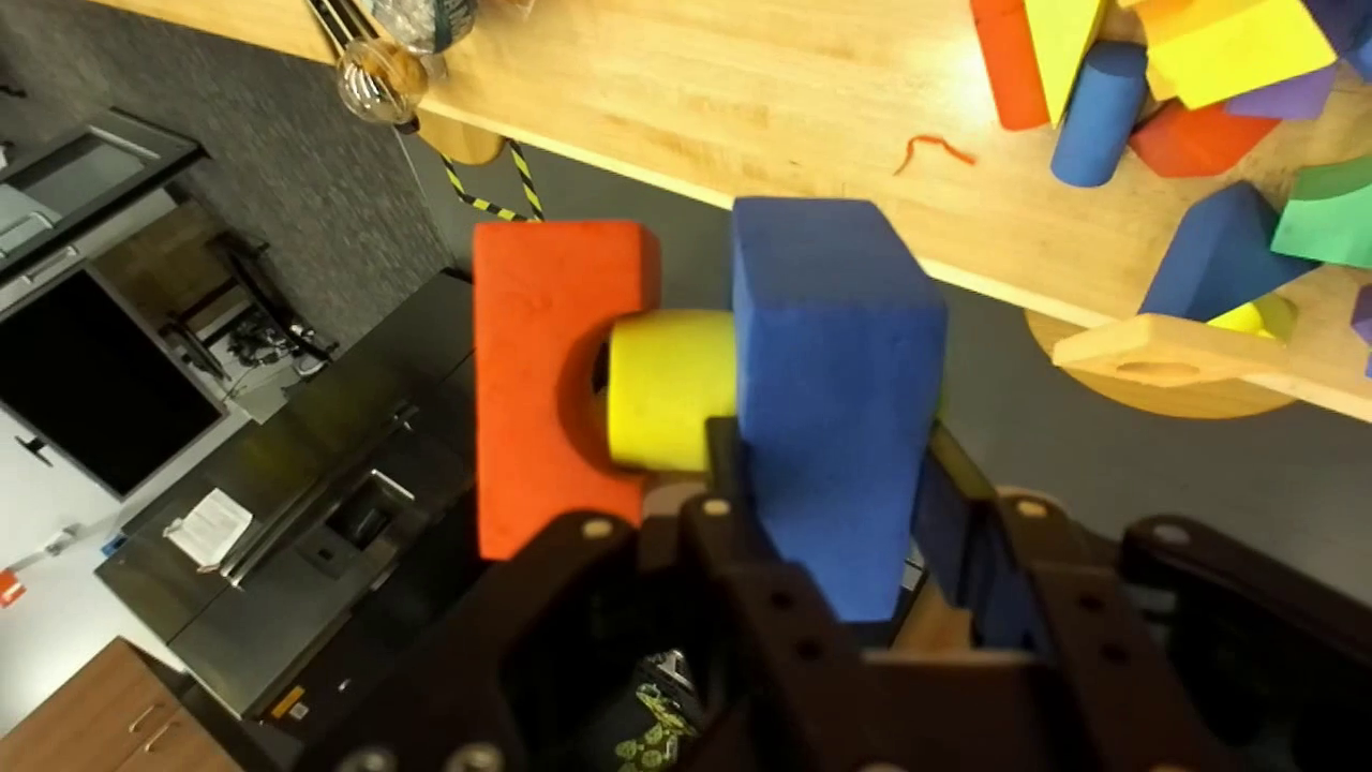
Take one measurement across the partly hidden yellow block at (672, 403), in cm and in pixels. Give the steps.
Physical span ≈ 3.5 cm
Endpoints: (672, 310), (672, 470)
Span in the image = 470 − 310 = 160 px
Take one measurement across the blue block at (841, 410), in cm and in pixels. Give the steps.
Physical span ≈ 3.7 cm
Endpoints: (739, 410), (936, 410)
Span in the image = 936 − 739 = 197 px
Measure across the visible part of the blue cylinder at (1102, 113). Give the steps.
Physical span ≈ 3.8 cm
Endpoints: (1069, 103), (1133, 124)
Span in the image = √((1133 − 1069)² + (124 − 103)²) = 67 px
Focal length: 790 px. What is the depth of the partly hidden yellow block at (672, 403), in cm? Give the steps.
Distance = focal length × physical span / span in the image = 790 × 3.5 / 160 = 17.3 cm
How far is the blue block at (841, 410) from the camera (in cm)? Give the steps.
Distance = focal length × physical span / span in the image = 790 × 3.7 / 197 = 14.8 cm
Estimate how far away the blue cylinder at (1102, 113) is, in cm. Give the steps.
Distance = focal length × physical span / span in the image = 790 × 3.8 / 67 = 44.8 cm
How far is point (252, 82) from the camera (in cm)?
330.2
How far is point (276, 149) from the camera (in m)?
3.628
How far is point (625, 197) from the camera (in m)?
2.406
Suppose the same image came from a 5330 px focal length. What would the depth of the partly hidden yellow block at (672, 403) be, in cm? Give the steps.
Distance = focal length × physical span / span in the image = 5330 × 3.5 / 160 = 116.6 cm
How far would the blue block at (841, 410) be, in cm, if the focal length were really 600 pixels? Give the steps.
Distance = focal length × physical span / span in the image = 600 × 3.7 / 197 = 11.3 cm
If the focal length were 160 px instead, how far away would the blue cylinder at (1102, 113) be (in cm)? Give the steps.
Distance = focal length × physical span / span in the image = 160 × 3.8 / 67 = 9.1 cm
